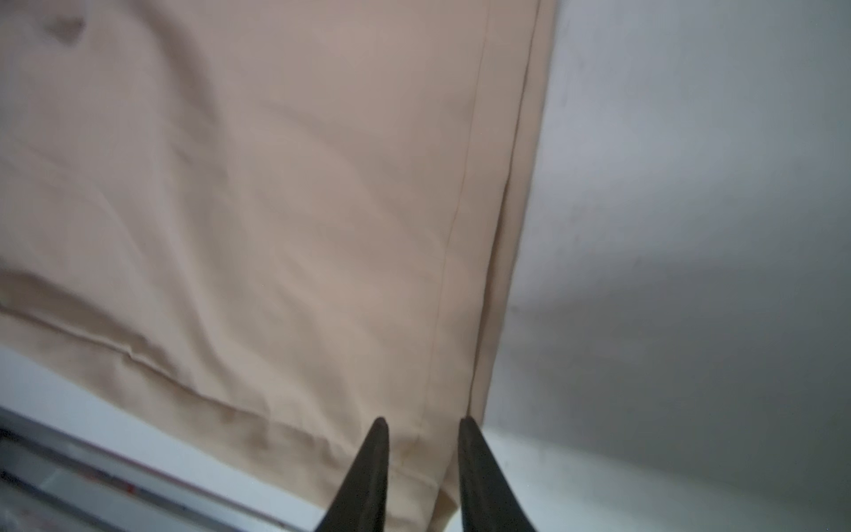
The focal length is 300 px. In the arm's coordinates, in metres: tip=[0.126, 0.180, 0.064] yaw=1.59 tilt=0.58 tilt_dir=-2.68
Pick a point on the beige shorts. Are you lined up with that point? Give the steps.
Beige shorts: at (276, 207)
Where the gripper would land: (450, 377)
Offset right in the picture ≈ -0.096 m
Offset up in the picture ≈ 0.083 m
Picture right, in the arm's axes = (cos(yaw), sin(yaw)) = (cos(1.59), sin(1.59)) = (-0.019, 1.000)
Picture up, in the arm's axes = (-sin(yaw), cos(yaw)) = (-1.000, -0.019)
Move = offset right × picture right + offset up × picture up = -0.096 × (-0.019, 1.000) + 0.083 × (-1.000, -0.019) = (-0.081, -0.098) m
Goal = tip + move = (0.126, 0.180) + (-0.081, -0.098) = (0.045, 0.082) m
Distance to move = √((-0.081)² + (-0.098)²) = 0.127 m
Lined up (within 0.02 m)? 0.127 ≥ 0.02, so no
